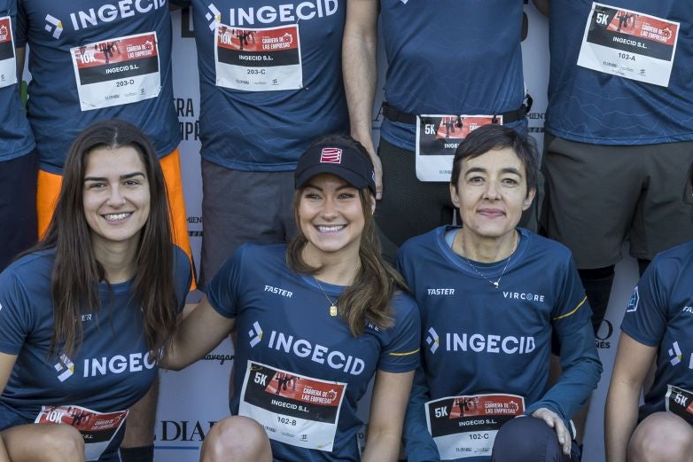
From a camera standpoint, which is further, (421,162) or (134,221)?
(421,162)

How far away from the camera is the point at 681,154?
4215 mm

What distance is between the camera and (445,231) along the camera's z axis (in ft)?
12.9

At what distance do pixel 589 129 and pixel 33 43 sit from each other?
156 centimetres

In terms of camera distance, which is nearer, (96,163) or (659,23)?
(96,163)

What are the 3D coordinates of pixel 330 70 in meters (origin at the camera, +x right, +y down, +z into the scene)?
(-0.04, -0.45, 4.29)

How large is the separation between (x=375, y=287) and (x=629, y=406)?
2.25 ft

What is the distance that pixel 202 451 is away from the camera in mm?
3483

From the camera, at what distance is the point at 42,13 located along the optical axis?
4.25 metres

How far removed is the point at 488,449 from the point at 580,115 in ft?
3.31

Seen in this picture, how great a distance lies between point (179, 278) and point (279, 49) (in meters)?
0.81

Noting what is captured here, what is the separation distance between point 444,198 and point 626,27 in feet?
2.26

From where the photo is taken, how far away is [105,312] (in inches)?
143

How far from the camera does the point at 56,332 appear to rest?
11.7 ft

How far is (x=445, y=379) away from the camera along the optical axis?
3.82 meters

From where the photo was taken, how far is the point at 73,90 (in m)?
4.28

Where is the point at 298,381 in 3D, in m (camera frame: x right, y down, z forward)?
(-0.11, 0.36, 3.71)

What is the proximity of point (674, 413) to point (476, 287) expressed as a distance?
23.1 inches

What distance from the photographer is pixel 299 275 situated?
3.74 m

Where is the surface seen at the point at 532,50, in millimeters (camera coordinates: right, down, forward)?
(555, -540, 4570)
